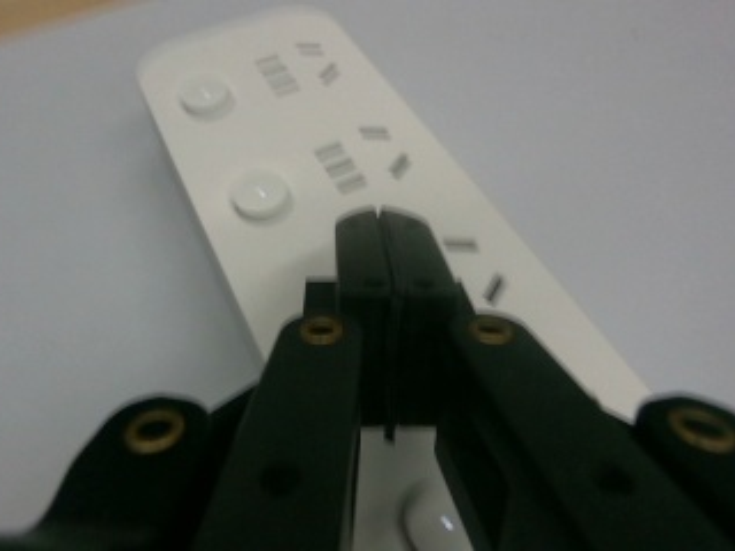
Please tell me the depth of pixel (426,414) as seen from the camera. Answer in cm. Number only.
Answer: 8.6
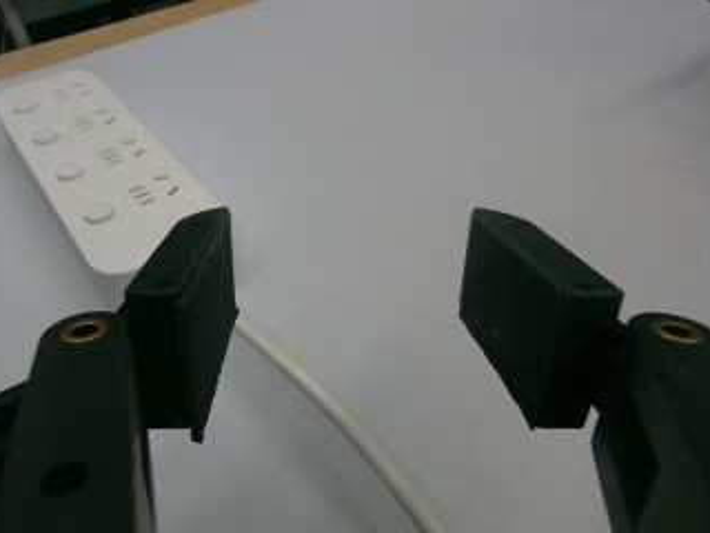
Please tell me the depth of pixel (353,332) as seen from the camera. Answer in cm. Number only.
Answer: 22.5
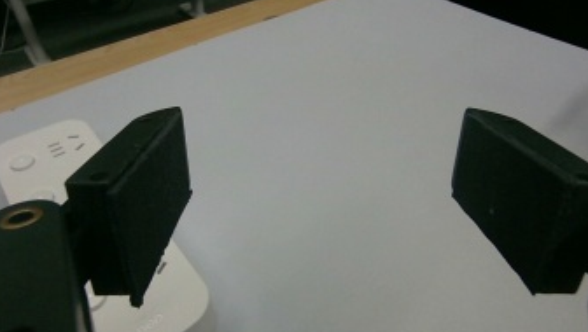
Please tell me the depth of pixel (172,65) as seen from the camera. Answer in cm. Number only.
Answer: 42.1
